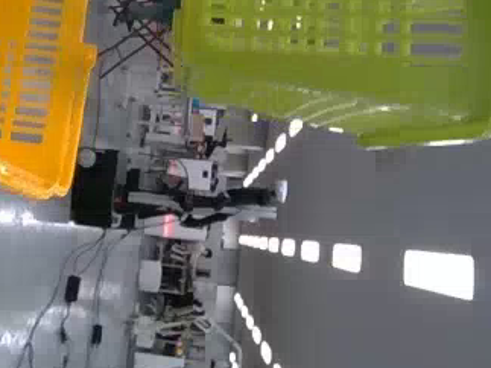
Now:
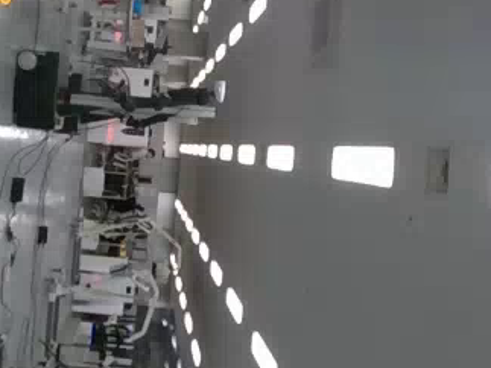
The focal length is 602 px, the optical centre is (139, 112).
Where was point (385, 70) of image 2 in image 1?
[457, 171]
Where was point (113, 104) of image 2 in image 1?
[171, 202]
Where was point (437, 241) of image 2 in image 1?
out of view
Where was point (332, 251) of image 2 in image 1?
[408, 366]
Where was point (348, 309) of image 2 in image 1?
out of view
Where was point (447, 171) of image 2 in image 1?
out of view
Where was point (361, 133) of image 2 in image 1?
[434, 237]
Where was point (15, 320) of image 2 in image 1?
out of view
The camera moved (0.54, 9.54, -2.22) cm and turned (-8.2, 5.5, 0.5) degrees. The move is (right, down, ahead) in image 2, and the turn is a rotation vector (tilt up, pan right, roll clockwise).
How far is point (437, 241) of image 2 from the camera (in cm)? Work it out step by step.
Match in image 1: out of view, so can't triangulate
Depth by eye ≈ 337.8 cm
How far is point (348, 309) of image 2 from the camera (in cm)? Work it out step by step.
Match in image 1: out of view, so can't triangulate
Depth by eye ≈ 457.2 cm
